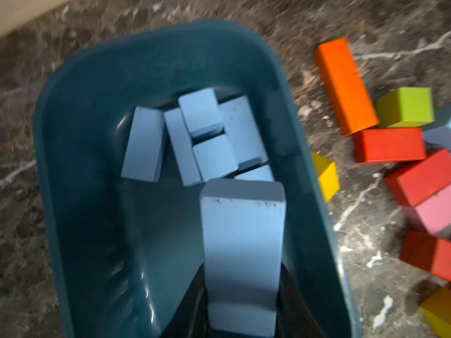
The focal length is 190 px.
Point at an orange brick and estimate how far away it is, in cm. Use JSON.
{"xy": [340, 76], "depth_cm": 18.7}
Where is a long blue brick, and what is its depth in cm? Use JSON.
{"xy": [179, 135], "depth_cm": 15.5}
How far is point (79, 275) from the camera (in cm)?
11.8
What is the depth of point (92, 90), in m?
0.143
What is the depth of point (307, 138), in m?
0.193
